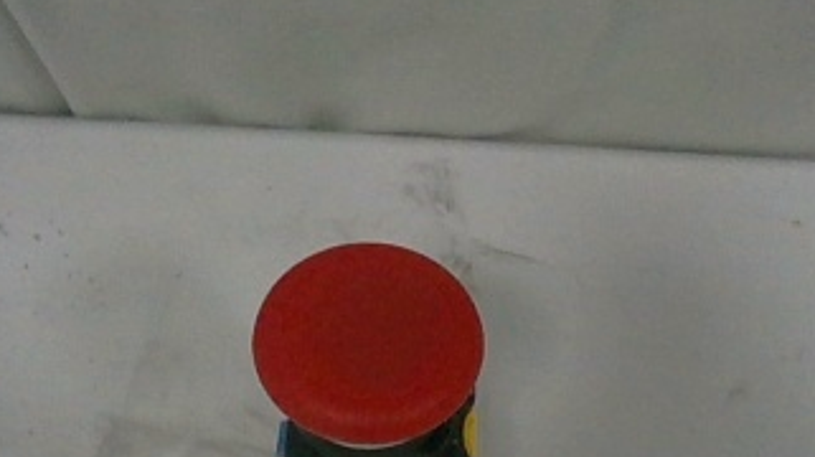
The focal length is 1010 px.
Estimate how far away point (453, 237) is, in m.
0.265
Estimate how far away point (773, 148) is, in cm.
27.8
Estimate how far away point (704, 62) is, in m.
0.244
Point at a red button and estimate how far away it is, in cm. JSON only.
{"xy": [369, 336], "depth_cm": 16.5}
